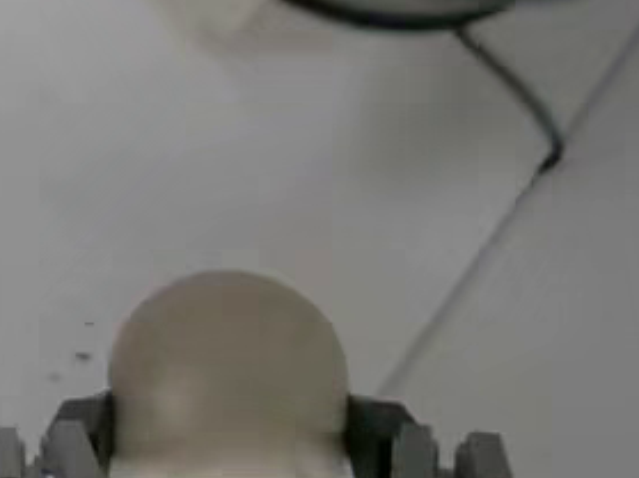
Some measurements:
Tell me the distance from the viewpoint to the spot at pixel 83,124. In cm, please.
Around 44.8 centimeters
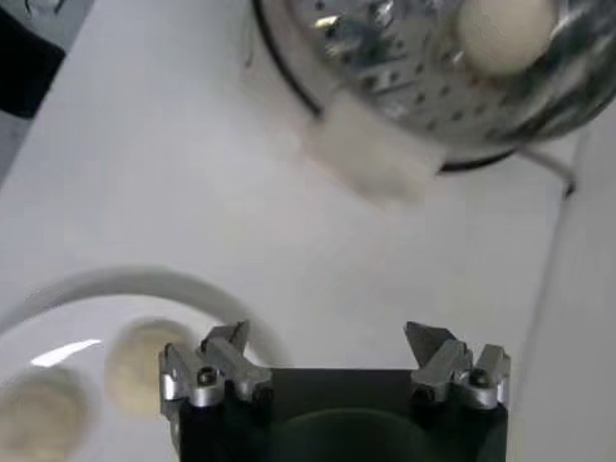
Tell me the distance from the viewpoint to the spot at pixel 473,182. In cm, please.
Around 47.2 centimeters
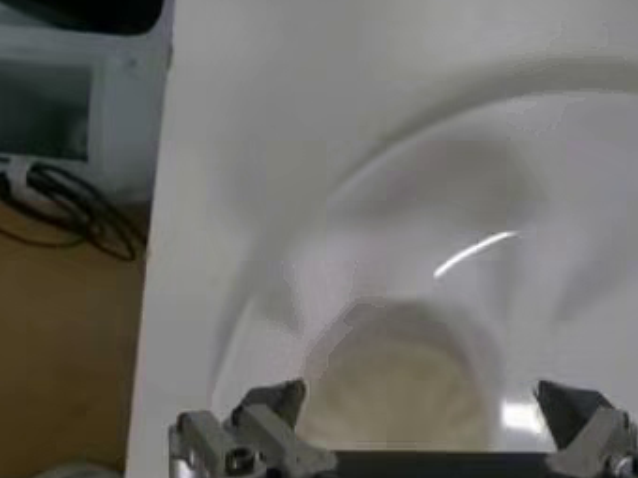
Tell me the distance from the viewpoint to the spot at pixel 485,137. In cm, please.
Around 26.0 centimeters
